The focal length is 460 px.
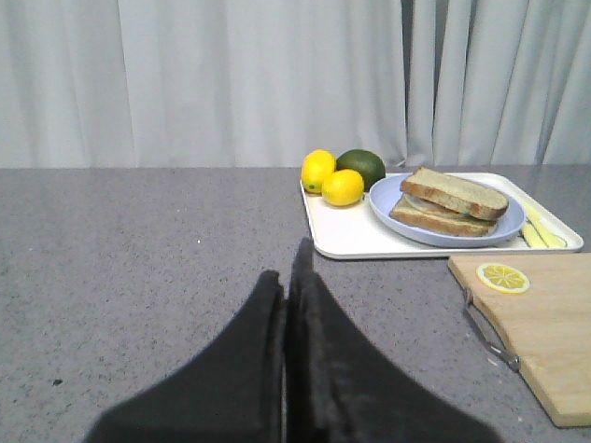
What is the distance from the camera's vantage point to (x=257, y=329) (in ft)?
0.294

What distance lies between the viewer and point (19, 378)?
42.6cm

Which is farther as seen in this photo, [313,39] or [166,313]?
[313,39]

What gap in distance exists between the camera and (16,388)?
41.5 centimetres

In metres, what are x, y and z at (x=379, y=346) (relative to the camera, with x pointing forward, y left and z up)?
(0.470, -0.085, -0.126)

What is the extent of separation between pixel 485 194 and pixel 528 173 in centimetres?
29.0

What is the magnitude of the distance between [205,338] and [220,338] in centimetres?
40.8

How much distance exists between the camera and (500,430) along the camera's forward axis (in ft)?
1.273

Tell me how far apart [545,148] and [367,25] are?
46.3 cm

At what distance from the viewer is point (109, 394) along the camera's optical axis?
41.2 cm

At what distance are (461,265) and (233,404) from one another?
55.6 centimetres

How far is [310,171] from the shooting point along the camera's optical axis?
766mm

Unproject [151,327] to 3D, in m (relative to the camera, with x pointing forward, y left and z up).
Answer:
(0.488, 0.151, -0.111)

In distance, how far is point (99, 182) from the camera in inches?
32.04

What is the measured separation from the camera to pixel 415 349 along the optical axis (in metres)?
0.467

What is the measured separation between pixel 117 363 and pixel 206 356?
412 millimetres

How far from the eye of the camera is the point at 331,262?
60.6cm

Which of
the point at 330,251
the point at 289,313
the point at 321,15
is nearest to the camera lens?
the point at 289,313

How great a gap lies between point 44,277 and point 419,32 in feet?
2.300

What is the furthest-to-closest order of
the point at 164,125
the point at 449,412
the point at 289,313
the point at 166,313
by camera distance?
the point at 164,125
the point at 166,313
the point at 289,313
the point at 449,412

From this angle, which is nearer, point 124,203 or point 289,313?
point 289,313

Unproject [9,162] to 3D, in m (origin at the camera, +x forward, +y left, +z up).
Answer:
(0.849, 0.529, 0.109)
